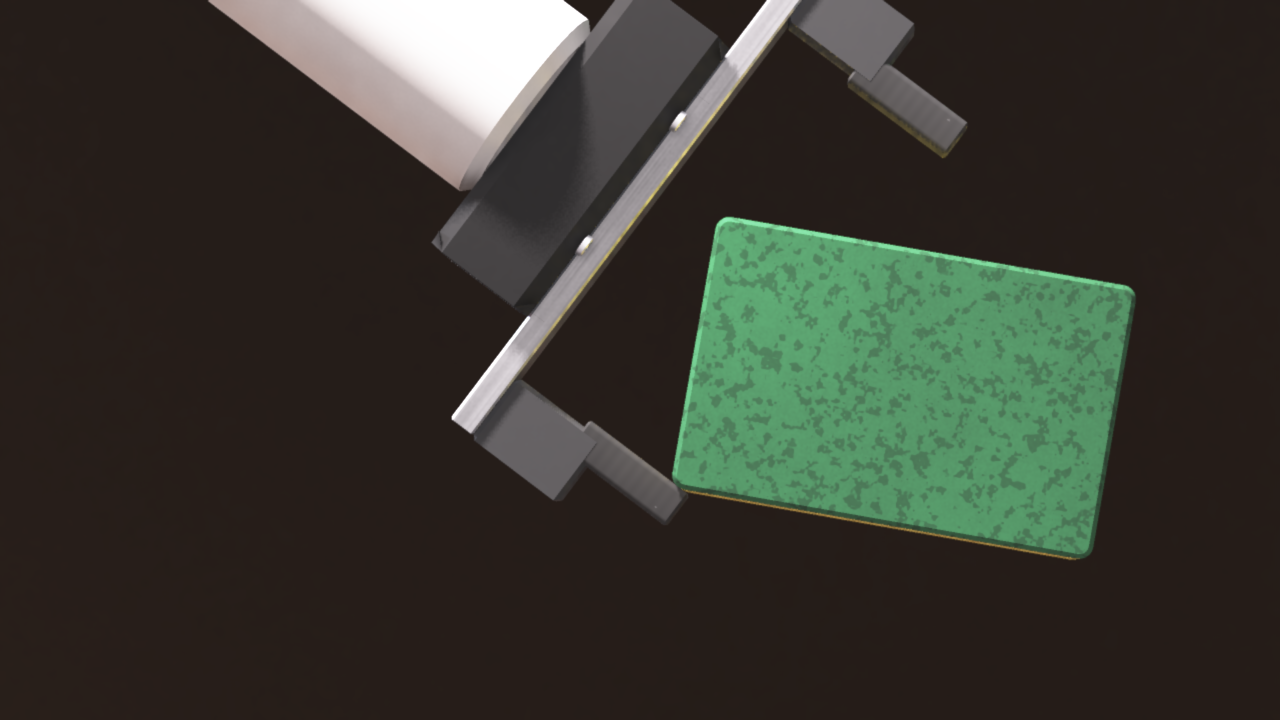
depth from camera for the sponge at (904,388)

1070 mm from the camera.

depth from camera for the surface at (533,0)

1081 mm from the camera.

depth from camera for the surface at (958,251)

1425 mm from the camera.

